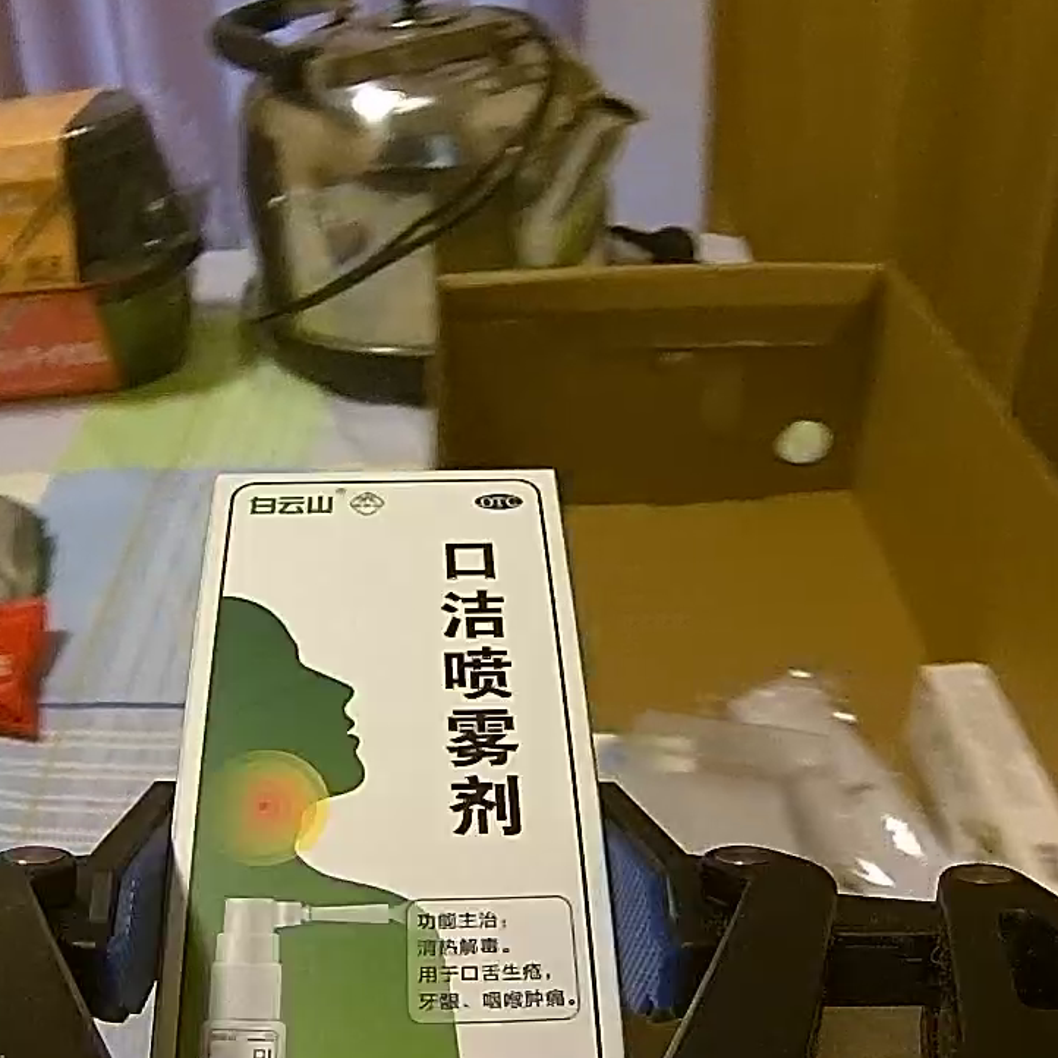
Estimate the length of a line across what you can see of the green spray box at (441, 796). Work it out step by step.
True size ≈ 4.9 cm
Edges: (179, 780), (598, 806)
Apparent size = √((598 - 179)² + (806 - 780)²) = 420 px
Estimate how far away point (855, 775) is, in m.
0.37
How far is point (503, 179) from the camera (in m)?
0.54
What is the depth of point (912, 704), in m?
0.39
